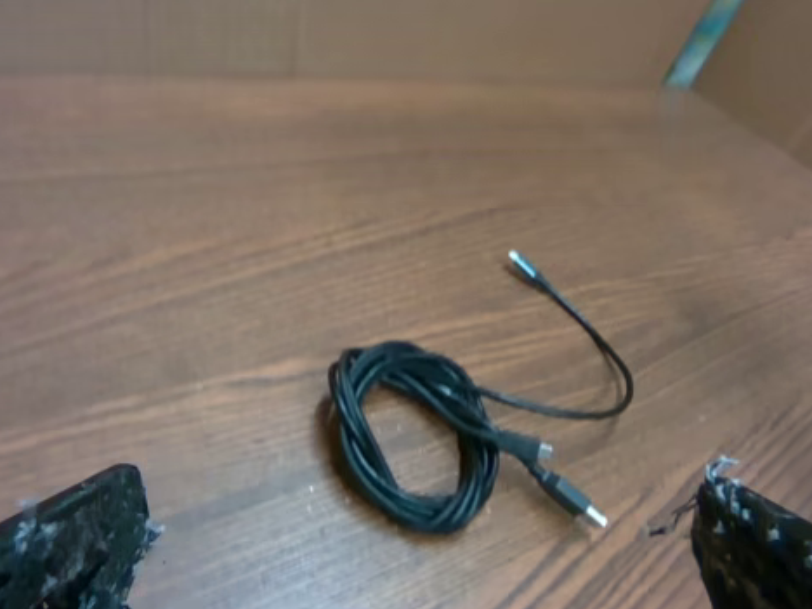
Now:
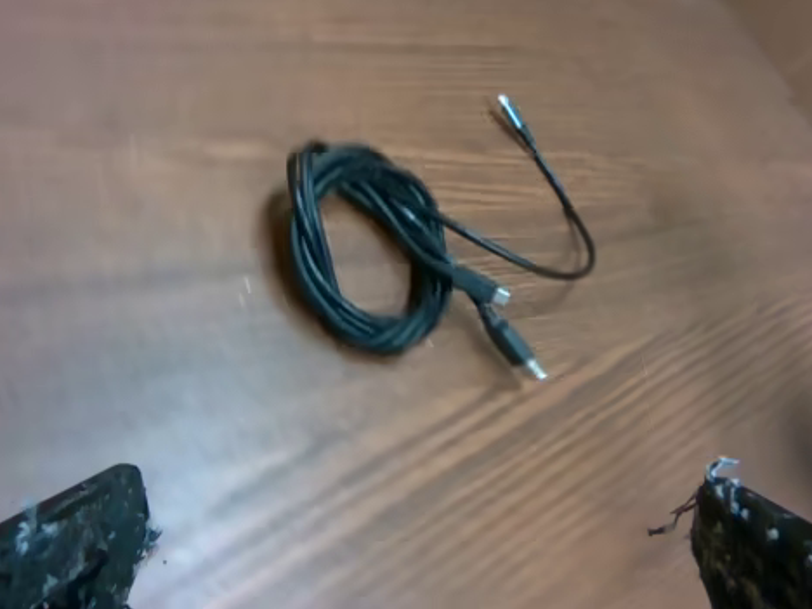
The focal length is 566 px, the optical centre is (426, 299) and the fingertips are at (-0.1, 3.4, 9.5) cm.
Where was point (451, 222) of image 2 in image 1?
[486, 391]
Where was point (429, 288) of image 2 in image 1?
[476, 457]
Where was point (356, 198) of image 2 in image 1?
[396, 386]
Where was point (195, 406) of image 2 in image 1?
out of view
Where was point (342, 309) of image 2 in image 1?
[399, 499]
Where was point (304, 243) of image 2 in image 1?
[354, 445]
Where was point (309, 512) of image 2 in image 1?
out of view
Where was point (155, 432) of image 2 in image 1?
out of view
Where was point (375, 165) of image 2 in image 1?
[407, 356]
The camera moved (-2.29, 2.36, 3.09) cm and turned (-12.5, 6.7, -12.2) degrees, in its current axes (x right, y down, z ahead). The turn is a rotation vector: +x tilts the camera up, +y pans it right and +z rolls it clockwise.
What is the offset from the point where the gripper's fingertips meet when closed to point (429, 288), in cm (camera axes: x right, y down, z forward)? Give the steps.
In image 1: (476, 457)
Lens distortion: small
Without the rotation = (476, 457) rotated by (12.5, -6.7, 12.2) degrees = (389, 330)
Parallax in y = 330 - 288 = 42 px
Pixels from centre = 330 - 299 = 31 px
Depth = (focal length * move down - pixels from centre * move ahead) / parallax = (566 * 2.36 - 31 * 3.09) / 42 = (1335.76 - 95.79) / 42 = 1239.97 / 42 = 29.5 cm
Right of the camera = (x - centre x) * depth / focal length = (429 - 426) * 29.5 / 566 = 0.2 cm
Down from the camera = (y - centre y) * depth / focal length = (288 - 299) * 29.5 / 566 = -0.6 cm
Offset = (right, down, depth) - fingertips = (0.2, -0.6, 29.5) - (-0.1, 3.4, 9.5) = (0.3, -4.0, 20.0) cm
Between the fingers? no
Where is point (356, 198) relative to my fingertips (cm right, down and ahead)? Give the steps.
In image 1: (396, 386)
Lens distortion: small
Without the rotation = (396, 386) rotated by (12.5, -6.7, 12.2) degrees = (325, 247)
Parallax in y = 247 - 198 = 49 px
Pixels from centre = 247 - 299 = -52 px
Depth = (focal length * move down - pixels from centre * move ahead) / parallax = (566 * 2.36 - (-52) * 3.09) / 49 = (1335.76 - (-160.68)) / 49 = 1496.44 / 49 = 30.5 cm
Right of the camera = (x - centre x) * depth / focal length = (356 - 426) * 30.5 / 566 = -3.8 cm
Down from the camera = (y - centre y) * depth / focal length = (198 - 299) * 30.5 / 566 = -5.4 cm
Offset = (right, down, depth) - fingertips = (-3.8, -5.4, 30.5) - (-0.1, 3.4, 9.5) = (-3.7, -8.8, 21.0) cm
Between the fingers? no
